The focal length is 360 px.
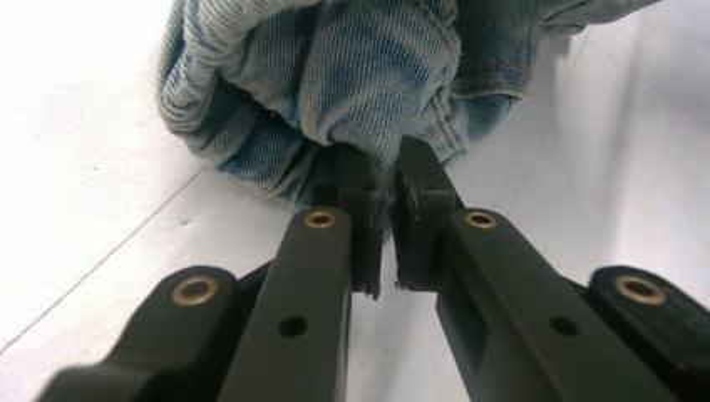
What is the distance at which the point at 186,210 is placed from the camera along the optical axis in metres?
0.106

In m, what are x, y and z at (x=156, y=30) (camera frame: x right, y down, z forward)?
(-0.070, -0.060, 0.128)

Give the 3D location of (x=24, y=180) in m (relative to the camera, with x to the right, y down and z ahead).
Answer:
(-0.089, -0.006, 0.098)

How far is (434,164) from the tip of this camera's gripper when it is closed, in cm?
2.5

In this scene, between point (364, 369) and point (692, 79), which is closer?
point (364, 369)

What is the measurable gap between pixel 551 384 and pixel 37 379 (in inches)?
4.13

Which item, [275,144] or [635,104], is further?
[635,104]

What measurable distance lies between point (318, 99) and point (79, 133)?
7.6 centimetres

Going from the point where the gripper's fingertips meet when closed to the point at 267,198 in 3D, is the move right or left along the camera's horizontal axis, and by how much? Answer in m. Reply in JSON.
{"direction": "left", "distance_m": 0.031}

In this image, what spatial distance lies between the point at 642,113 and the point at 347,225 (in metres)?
0.203

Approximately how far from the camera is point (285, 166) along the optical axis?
3.93 inches

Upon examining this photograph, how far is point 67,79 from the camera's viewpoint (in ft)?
0.368

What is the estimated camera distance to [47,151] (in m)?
0.102

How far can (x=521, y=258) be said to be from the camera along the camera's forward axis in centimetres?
6.3

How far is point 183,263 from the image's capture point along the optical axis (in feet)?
0.328

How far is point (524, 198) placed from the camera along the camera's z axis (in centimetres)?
14.5

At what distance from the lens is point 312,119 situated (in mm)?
87

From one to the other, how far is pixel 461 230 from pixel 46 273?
10.1 cm

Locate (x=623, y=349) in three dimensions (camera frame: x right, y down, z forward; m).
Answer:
(0.034, 0.019, 0.046)

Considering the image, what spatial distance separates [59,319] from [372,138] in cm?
8.8

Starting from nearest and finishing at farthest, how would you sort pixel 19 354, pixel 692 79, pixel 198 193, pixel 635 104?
1. pixel 19 354
2. pixel 198 193
3. pixel 635 104
4. pixel 692 79

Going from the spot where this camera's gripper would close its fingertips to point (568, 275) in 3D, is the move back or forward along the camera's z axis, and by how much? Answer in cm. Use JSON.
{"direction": "forward", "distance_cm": 2.8}

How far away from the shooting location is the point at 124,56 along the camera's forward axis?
12.0cm

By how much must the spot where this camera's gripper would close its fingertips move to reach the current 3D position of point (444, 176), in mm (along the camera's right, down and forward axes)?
(16, -1, -25)

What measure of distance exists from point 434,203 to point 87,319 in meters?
0.088

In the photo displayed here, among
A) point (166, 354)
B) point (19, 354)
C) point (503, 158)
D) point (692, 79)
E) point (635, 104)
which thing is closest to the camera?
point (166, 354)

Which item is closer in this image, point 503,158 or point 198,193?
point 198,193
